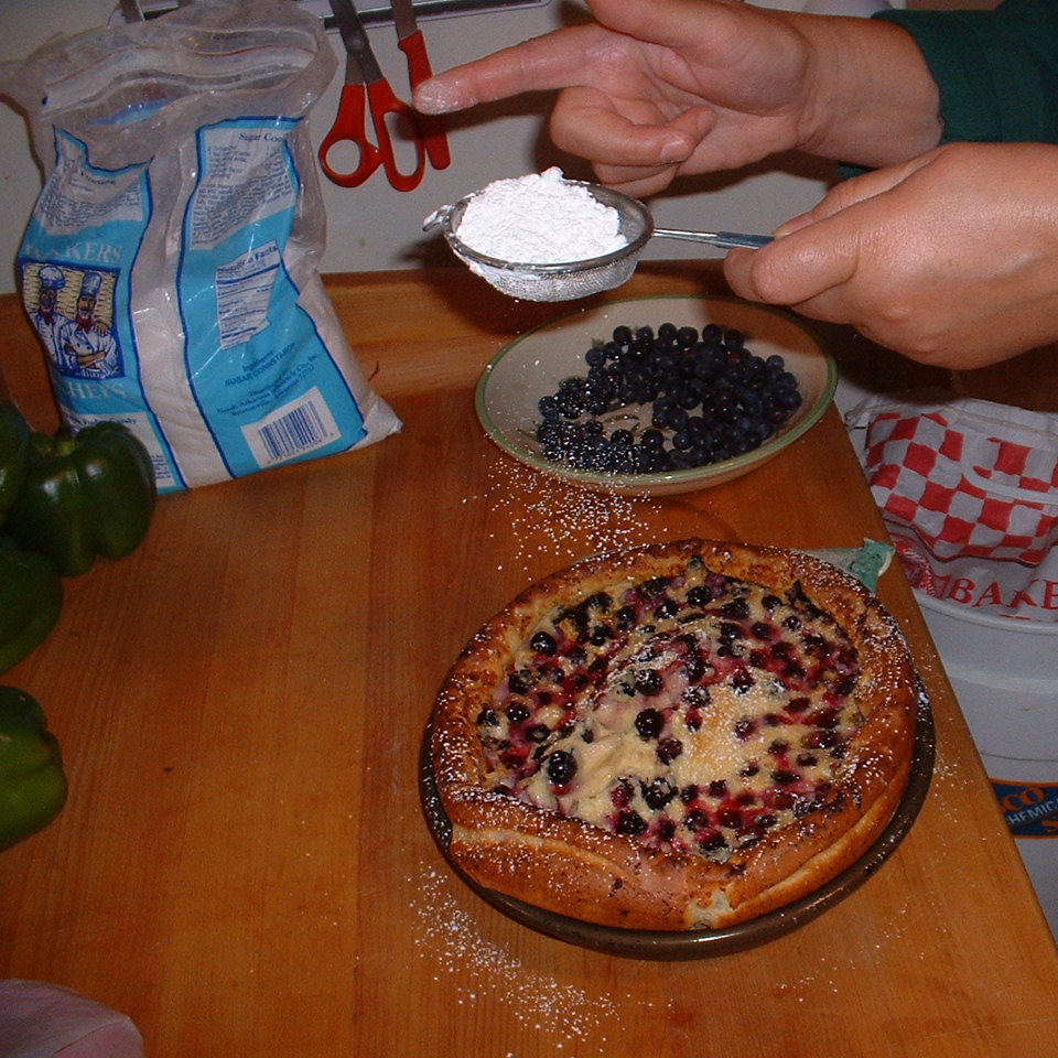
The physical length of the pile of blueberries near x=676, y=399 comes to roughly 17.2 cm.
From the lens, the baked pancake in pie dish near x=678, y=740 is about 79.9 cm away.
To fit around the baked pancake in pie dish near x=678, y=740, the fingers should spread 25.3 cm.
